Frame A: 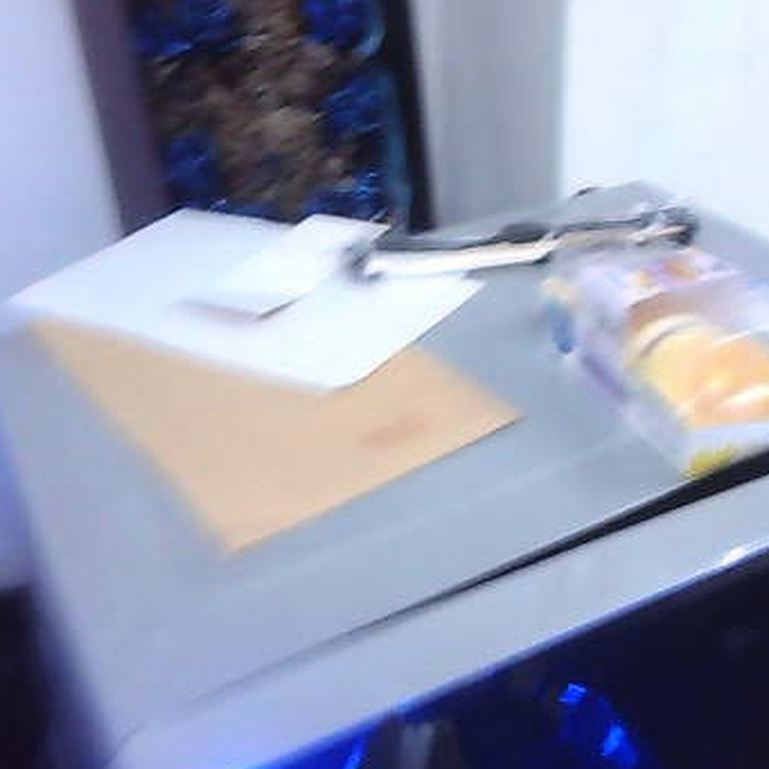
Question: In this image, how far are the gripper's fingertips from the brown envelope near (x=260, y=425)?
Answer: 37.4 centimeters.

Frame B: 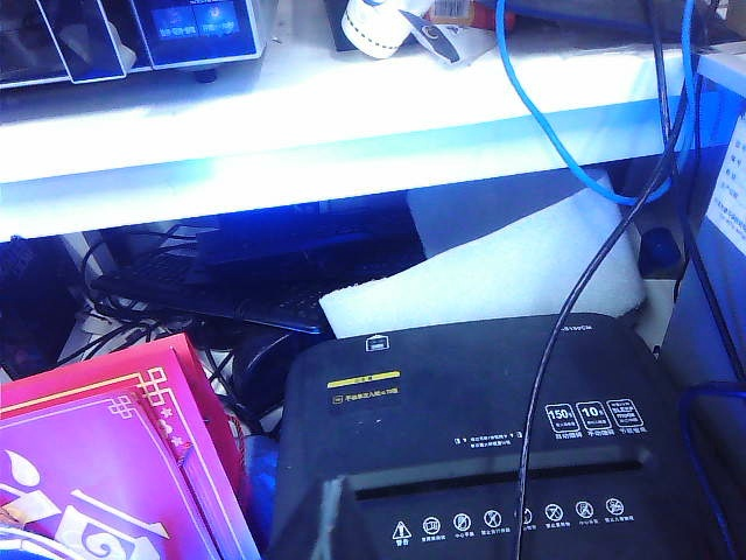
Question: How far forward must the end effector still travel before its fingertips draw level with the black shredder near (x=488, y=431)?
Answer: 23.6 centimeters.

